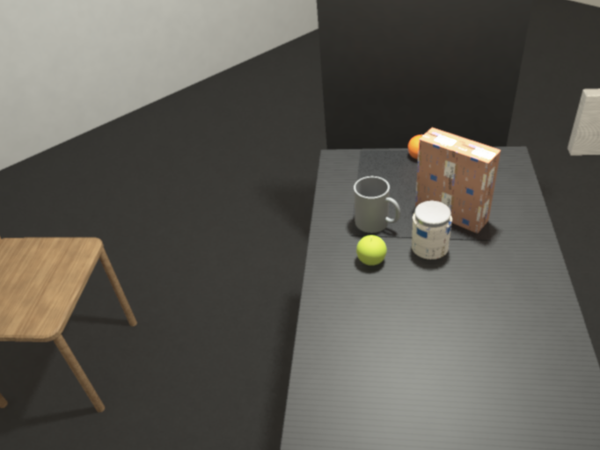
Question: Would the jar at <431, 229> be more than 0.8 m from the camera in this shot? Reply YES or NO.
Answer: YES

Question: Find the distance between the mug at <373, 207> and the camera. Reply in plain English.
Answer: Roughly 1.36 m.

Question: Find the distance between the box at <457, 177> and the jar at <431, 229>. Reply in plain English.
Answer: About 0.15 m.

